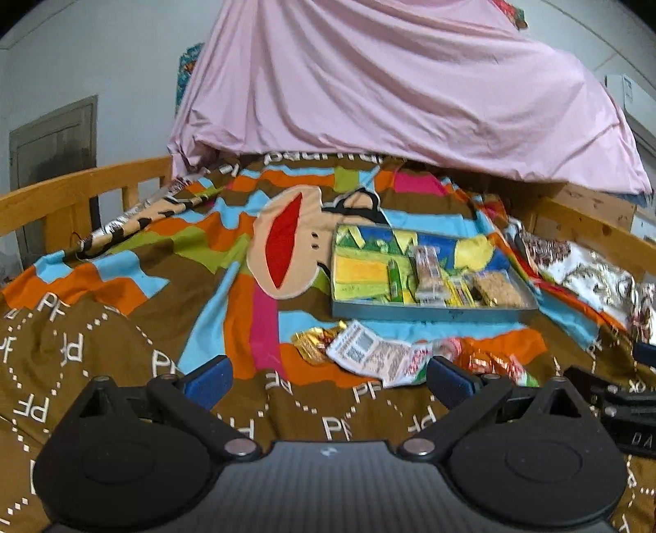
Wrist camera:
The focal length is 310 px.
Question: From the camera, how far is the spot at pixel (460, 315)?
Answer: around 427 mm

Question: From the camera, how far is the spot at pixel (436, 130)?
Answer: around 727 mm

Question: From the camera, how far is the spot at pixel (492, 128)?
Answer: around 663 mm

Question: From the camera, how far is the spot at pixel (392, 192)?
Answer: around 693 mm

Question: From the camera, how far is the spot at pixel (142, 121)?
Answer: around 988 mm

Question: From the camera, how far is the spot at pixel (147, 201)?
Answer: around 591 mm

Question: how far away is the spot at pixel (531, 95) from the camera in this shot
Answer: around 597 mm

